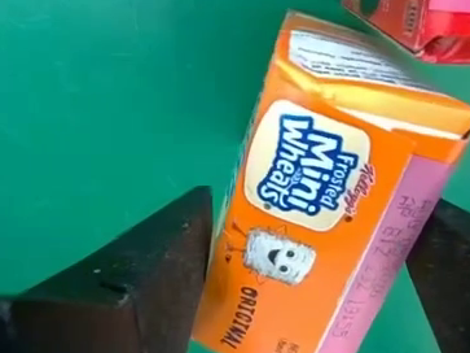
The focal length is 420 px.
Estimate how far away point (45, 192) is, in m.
0.241
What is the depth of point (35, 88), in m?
0.219
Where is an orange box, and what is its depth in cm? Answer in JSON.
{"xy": [356, 143], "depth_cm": 7.8}
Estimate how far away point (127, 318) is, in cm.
5.6
